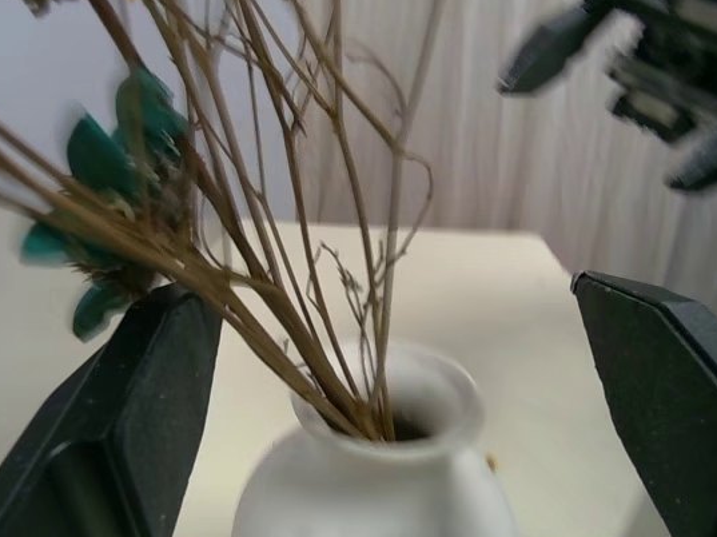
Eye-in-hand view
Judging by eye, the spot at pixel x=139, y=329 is seven centimetres from the camera.
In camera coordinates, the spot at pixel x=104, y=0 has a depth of ten centimetres.
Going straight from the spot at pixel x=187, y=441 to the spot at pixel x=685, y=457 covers seven centimetres.
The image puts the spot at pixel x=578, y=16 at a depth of twenty centimetres.
